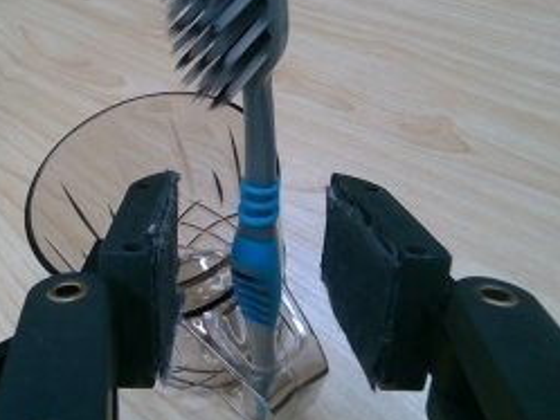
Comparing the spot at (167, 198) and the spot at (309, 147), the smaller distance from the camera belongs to the spot at (167, 198).
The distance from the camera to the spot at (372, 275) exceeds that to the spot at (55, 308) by 2.2 cm.
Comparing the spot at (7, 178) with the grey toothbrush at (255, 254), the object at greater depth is the spot at (7, 178).
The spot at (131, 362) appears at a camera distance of 7.5 cm.
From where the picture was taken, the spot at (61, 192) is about 15.7 cm away.
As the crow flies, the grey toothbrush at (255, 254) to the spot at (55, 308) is 3.5 cm.
